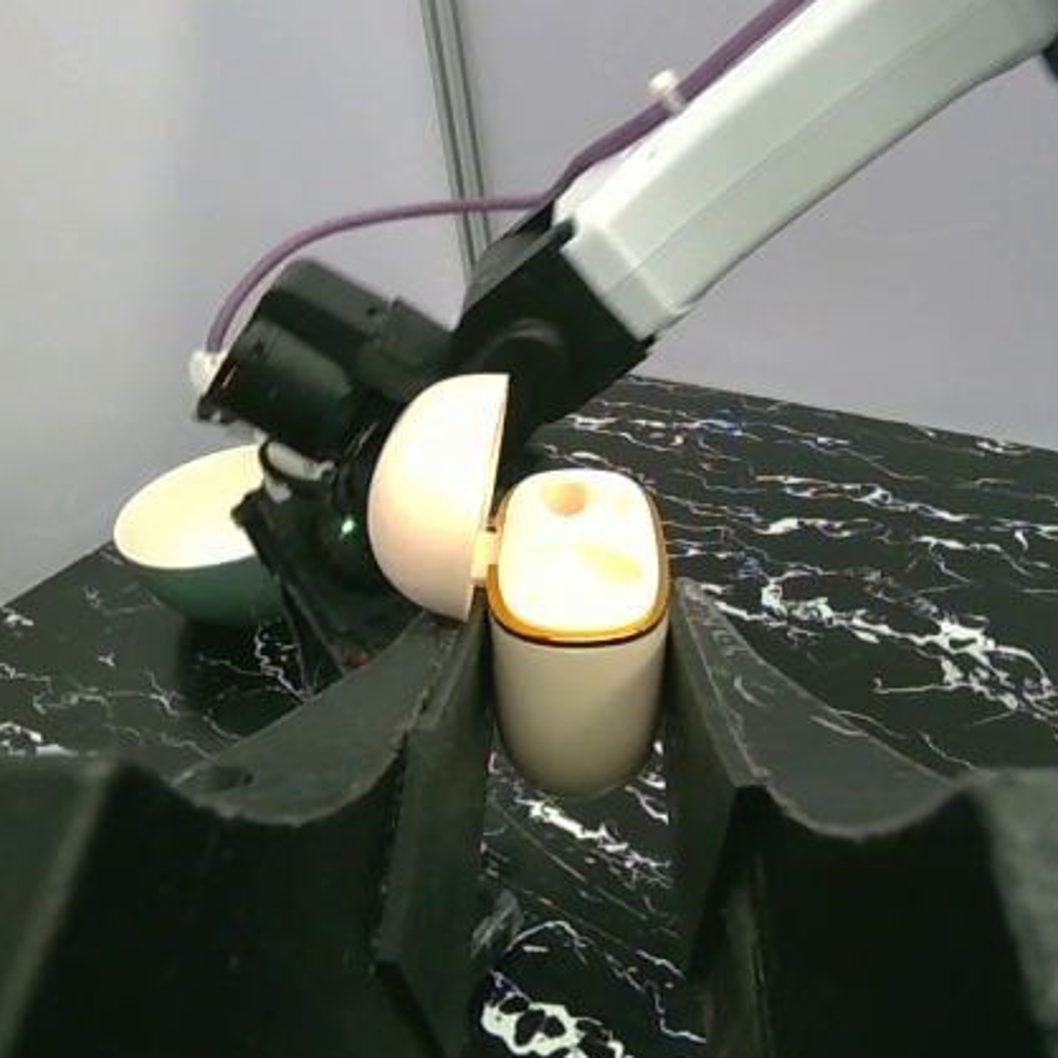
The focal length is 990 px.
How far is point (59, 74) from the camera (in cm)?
67.4
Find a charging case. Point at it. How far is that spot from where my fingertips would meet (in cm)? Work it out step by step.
Where the fingertips would meet: at (575, 601), depth ≈ 14.9 cm
Charging case: at (570, 558), depth ≈ 12.3 cm
Ahead = object depth - fingertip depth = 12.3 - 14.9 = -2.6 cm
Right of the fingertips ≈ 0.0 cm
Down from the fingertips ≈ -0.9 cm
Straight-line distance = √(ahead² + right² + down²) = √((-2.6)² + 0.0² + (-0.9)²) = 2.8 cm
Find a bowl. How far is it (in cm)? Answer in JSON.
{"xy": [175, 532], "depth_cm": 68.7}
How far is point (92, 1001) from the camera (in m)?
0.034
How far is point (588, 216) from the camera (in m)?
0.348
